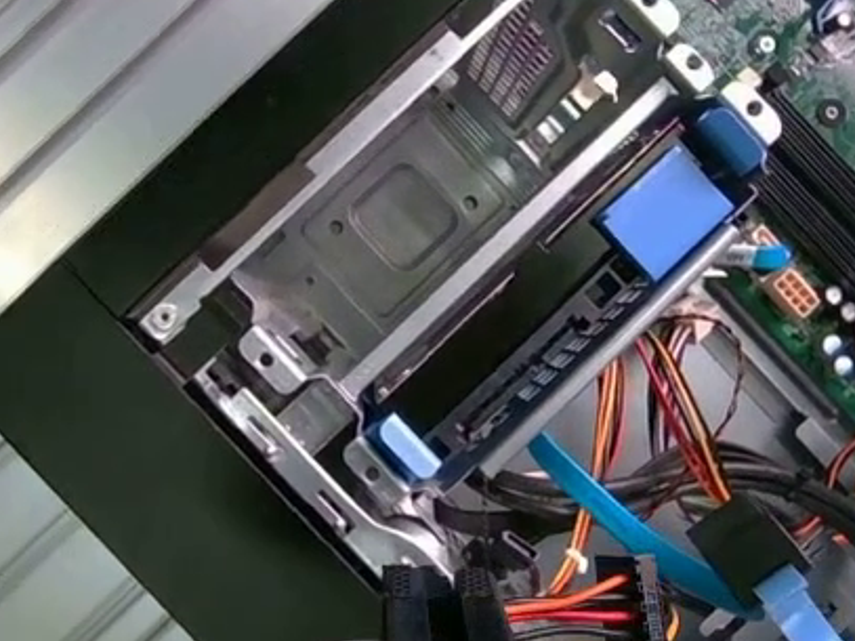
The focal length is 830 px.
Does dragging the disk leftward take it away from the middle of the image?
no
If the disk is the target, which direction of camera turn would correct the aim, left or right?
right
